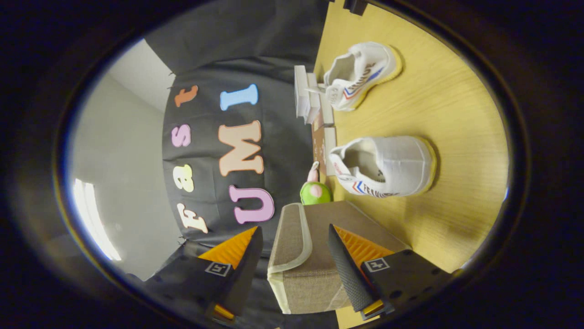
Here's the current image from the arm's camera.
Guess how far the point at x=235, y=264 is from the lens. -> Approx. 7.0 centimeters.
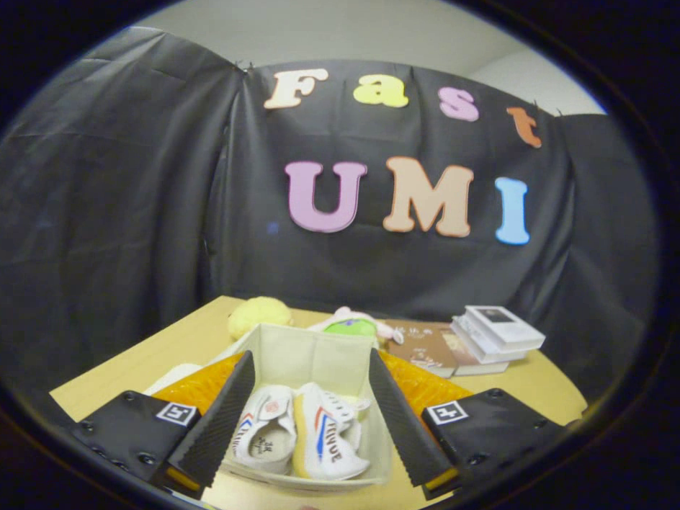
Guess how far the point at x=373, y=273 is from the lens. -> Approx. 87.2 centimeters.
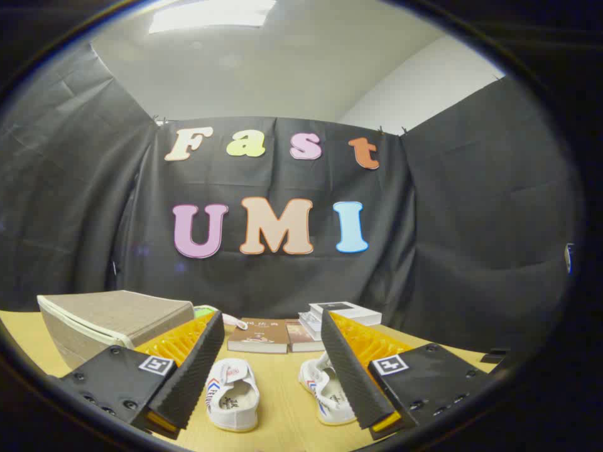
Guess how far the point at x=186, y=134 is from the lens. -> Approx. 105.4 centimeters.
